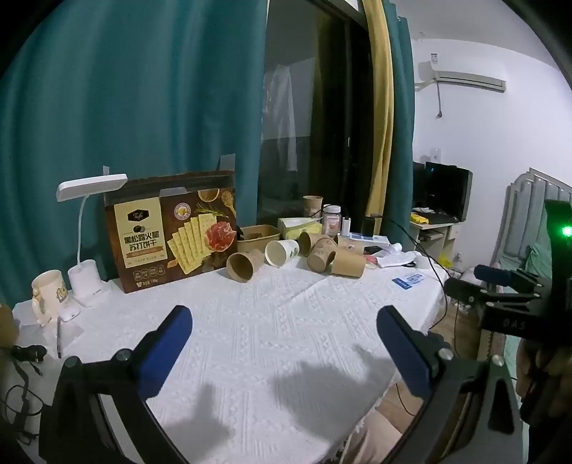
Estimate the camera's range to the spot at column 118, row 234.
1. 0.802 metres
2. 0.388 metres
2

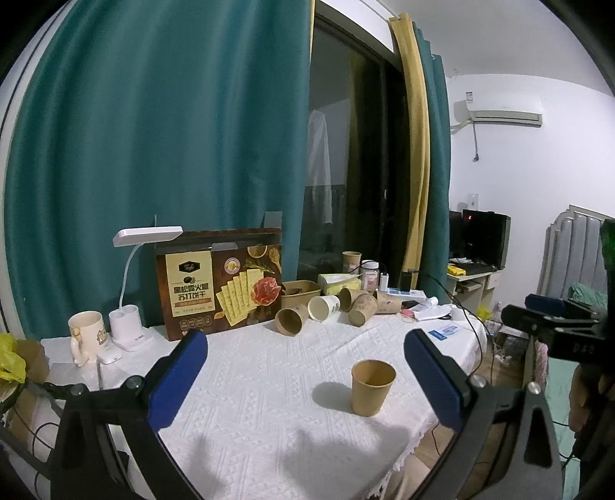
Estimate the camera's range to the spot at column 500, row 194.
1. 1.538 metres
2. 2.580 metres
1

